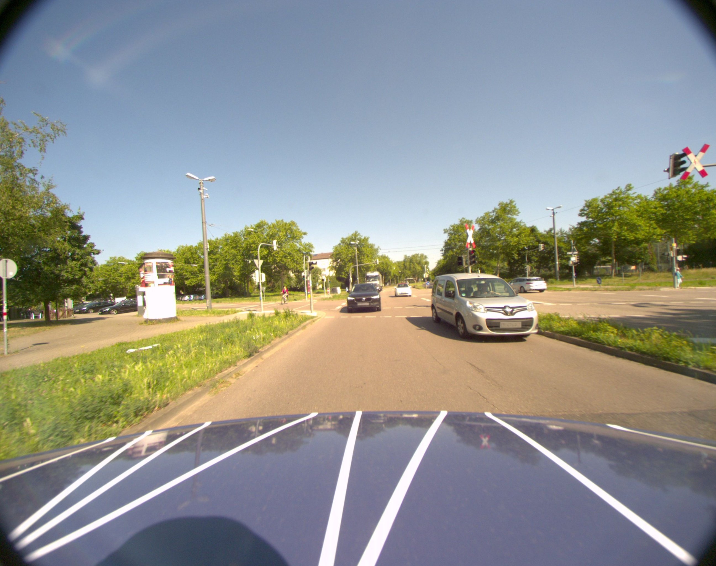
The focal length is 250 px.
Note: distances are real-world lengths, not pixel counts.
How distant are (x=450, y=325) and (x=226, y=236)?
233 ft

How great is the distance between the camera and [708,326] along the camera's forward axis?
7.19 meters

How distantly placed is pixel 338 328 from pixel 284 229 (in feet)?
144

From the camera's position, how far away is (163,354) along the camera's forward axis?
239 inches

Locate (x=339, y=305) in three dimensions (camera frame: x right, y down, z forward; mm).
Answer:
(-1608, 1608, 20739)

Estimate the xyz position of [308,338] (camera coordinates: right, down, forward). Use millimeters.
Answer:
(-1619, 1677, 8044)

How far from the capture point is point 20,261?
14228 millimetres

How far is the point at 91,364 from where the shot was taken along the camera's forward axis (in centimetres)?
613

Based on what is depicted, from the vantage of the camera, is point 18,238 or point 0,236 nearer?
point 0,236

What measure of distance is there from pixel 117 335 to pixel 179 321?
4.21 metres

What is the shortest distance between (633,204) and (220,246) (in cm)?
7940

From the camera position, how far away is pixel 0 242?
13343 millimetres

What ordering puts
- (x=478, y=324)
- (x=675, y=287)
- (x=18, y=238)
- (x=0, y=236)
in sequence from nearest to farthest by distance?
(x=478, y=324), (x=0, y=236), (x=18, y=238), (x=675, y=287)

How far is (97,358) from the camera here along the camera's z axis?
6.60m

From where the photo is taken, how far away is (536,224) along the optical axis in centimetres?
4680

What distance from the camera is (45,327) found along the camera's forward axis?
16295 mm

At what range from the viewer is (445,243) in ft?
180

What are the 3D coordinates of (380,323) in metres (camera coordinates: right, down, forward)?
(0.87, 1.51, 10.18)

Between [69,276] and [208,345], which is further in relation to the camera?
[69,276]

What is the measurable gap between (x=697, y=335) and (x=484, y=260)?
5781 centimetres

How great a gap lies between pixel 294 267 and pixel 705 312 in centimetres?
4882

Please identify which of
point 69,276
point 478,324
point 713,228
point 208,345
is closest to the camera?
point 208,345
